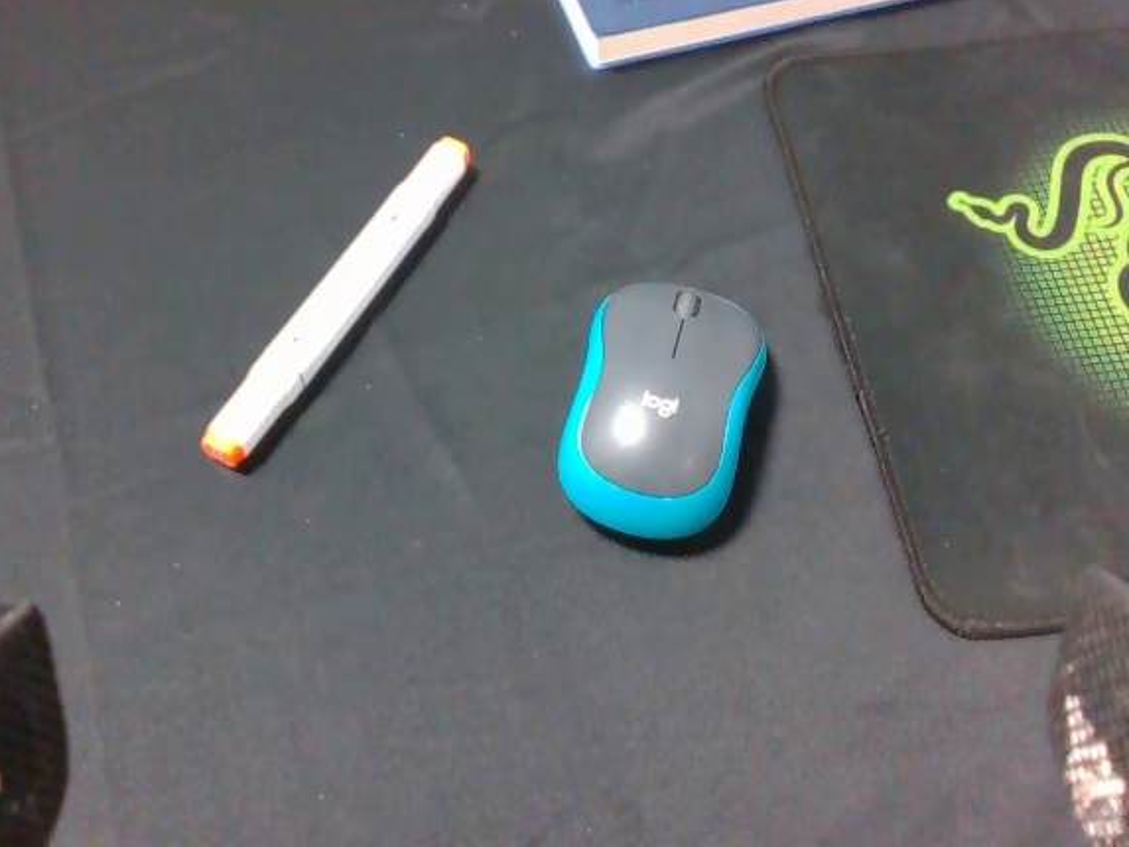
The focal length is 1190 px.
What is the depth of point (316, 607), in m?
0.369
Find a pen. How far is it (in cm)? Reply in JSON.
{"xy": [335, 302], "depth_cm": 41.4}
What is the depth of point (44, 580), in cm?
37.4
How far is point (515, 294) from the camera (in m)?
0.432
